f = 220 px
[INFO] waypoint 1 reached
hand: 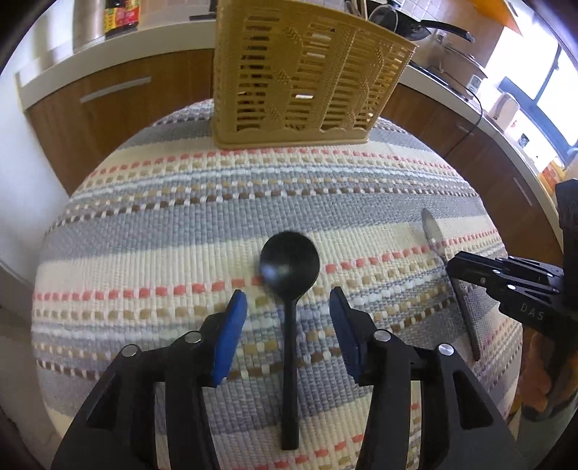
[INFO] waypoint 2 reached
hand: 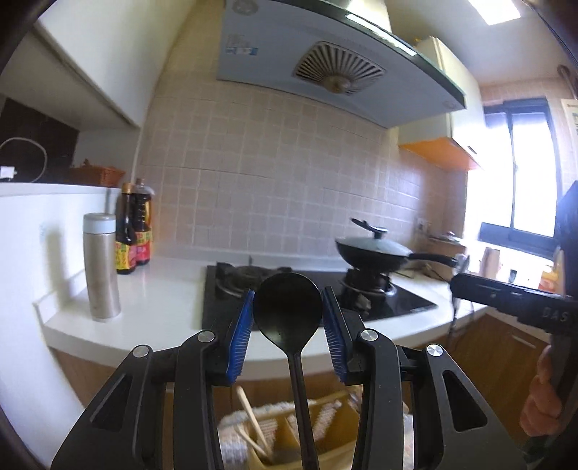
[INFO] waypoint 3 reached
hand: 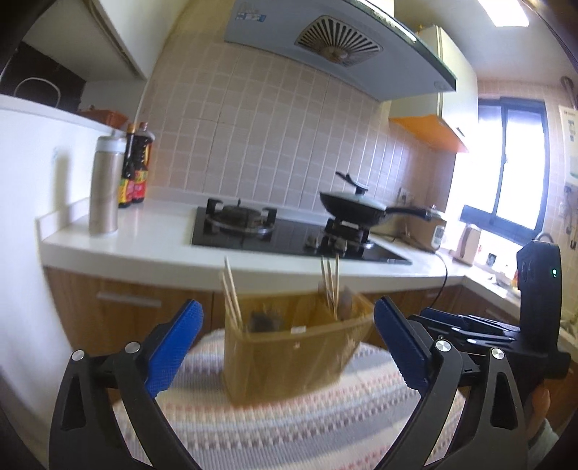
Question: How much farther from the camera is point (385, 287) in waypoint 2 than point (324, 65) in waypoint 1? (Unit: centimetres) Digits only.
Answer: 56.4

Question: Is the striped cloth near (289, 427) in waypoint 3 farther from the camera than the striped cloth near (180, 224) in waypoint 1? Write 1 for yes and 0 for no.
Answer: 1

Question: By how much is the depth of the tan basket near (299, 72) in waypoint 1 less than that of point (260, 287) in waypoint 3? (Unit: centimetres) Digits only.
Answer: 26.8

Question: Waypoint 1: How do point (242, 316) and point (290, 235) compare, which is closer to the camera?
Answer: point (242, 316)

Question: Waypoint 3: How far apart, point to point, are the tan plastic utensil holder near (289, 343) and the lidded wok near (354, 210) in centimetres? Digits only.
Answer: 60.0

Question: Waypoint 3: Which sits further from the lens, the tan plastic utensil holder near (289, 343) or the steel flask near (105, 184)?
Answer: steel flask

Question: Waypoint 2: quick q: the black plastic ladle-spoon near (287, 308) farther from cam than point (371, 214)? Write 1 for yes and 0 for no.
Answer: 0

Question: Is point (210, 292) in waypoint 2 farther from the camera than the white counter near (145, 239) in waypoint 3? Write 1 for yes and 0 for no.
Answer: 1

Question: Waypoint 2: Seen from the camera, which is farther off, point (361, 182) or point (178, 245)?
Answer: point (361, 182)

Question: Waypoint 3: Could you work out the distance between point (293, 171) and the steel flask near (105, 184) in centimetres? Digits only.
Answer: 78.5

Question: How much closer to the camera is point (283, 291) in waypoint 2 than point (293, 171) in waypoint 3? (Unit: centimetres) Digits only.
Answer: 84.2

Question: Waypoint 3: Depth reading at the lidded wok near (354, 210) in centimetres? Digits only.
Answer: 72.2

